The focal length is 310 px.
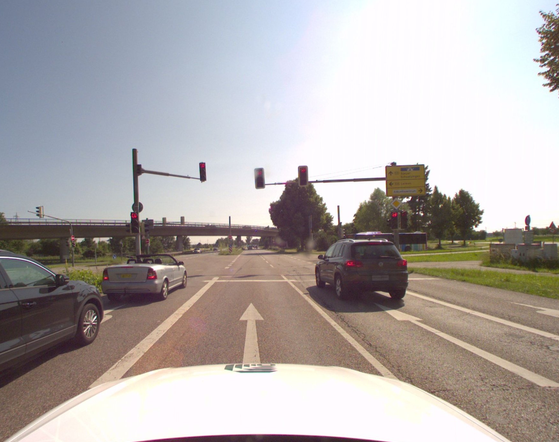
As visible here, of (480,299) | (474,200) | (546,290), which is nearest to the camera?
(480,299)

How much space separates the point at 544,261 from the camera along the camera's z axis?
18.1 meters

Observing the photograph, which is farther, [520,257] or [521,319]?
[520,257]

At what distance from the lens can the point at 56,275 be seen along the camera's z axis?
3.94 m

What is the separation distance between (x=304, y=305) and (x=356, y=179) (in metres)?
15.3

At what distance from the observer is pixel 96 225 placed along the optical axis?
6597cm

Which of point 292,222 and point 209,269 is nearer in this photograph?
point 209,269

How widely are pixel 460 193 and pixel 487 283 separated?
77.0 meters

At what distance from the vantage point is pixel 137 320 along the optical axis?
610cm

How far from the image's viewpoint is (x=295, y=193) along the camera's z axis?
2419 inches

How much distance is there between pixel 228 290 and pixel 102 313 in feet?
18.3

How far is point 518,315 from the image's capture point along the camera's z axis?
6913 millimetres

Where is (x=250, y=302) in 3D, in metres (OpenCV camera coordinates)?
(-0.81, 2.13, 8.13)

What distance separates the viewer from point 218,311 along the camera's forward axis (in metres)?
6.97

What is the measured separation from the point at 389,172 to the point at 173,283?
19268 mm

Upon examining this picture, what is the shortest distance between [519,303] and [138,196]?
51.9ft

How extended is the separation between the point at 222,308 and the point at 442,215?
65.1 metres

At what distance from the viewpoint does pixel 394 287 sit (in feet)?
27.3

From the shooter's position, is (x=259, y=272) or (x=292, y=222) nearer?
(x=259, y=272)

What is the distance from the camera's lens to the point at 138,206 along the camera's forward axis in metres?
16.1

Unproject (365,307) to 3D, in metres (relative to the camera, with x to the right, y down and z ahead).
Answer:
(2.01, 2.06, 7.59)

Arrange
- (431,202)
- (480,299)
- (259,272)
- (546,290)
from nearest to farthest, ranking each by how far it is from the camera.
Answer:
(480,299) < (546,290) < (259,272) < (431,202)

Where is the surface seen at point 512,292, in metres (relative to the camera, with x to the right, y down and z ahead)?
(6.94, 2.15, 10.11)
